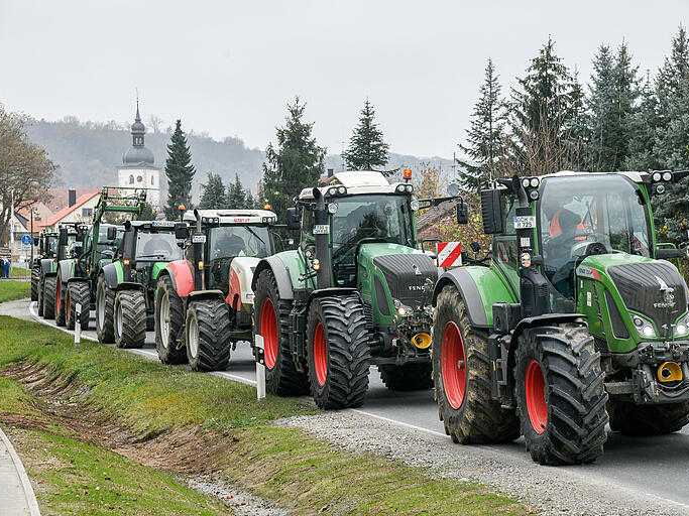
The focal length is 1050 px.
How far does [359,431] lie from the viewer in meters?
12.1

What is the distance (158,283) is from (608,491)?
15261 millimetres

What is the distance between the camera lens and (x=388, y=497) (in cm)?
913

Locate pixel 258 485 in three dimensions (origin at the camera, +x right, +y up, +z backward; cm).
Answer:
(-91, -241, -1108)

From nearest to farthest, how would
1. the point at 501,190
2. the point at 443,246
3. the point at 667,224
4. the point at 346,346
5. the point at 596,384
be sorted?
the point at 596,384
the point at 501,190
the point at 346,346
the point at 443,246
the point at 667,224

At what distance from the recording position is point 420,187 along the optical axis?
69.3 m

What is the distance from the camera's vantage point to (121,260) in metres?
26.4

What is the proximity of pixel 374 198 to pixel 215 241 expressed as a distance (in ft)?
20.3

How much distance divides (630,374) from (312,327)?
18.1 ft

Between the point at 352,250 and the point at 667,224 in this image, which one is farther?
the point at 667,224

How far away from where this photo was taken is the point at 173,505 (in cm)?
990

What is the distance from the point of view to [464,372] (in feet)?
37.0

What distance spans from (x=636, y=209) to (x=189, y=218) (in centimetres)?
1219

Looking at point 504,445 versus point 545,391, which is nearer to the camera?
point 545,391

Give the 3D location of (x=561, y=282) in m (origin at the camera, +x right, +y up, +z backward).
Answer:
(2.13, -0.24, -10.27)

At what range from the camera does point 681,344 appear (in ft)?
30.3

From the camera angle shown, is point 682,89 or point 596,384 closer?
point 596,384

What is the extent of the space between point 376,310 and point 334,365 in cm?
119

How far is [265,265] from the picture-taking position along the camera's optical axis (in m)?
16.4

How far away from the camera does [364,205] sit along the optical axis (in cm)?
1529

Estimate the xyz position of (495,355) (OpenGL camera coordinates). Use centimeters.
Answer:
(152, -98, -1053)

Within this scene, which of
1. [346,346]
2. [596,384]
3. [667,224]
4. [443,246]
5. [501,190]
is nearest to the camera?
[596,384]

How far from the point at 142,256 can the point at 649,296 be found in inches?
734
